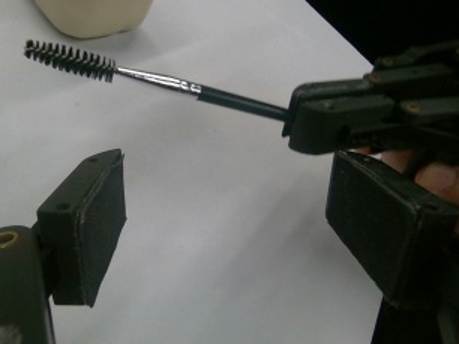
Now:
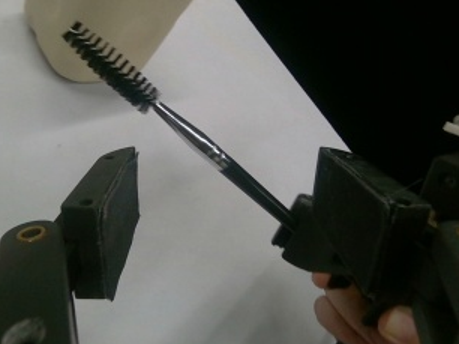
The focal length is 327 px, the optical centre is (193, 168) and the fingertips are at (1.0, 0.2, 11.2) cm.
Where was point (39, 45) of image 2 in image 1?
[38, 7]
